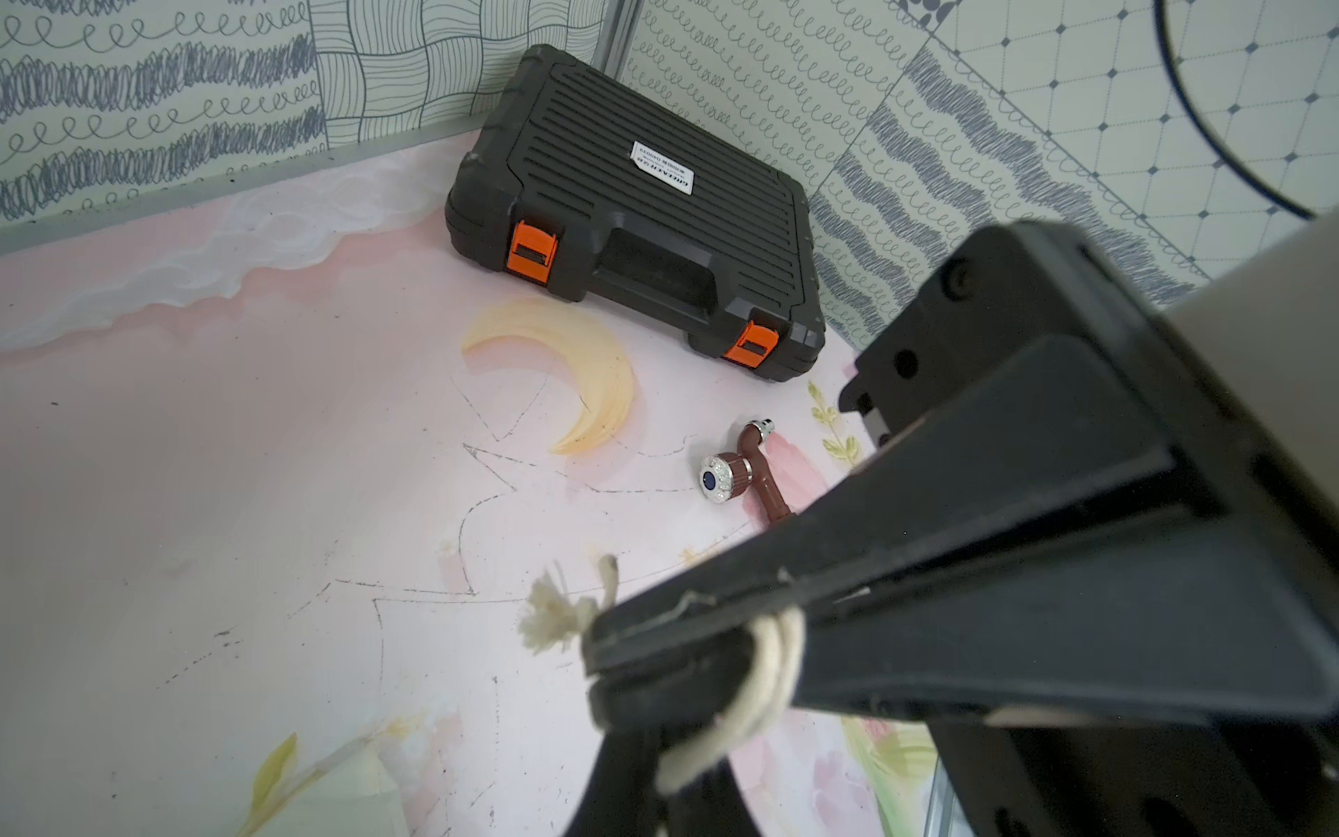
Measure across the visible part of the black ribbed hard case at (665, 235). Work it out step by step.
Physical size ≈ 36.3 cm
Edge pixels: (478, 135), (826, 322)
Size in pixels = √((826 - 478)² + (322 - 135)²) = 395 px
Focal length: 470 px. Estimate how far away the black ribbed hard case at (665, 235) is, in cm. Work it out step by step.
Depth = focal length · physical size / size in pixels = 470 · 36.3 / 395 = 43.2 cm
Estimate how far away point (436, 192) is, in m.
0.46
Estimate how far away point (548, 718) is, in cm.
29.4
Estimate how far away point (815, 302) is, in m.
0.49
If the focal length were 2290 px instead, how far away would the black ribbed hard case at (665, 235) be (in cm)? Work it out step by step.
Depth = focal length · physical size / size in pixels = 2290 · 36.3 / 395 = 210.4 cm
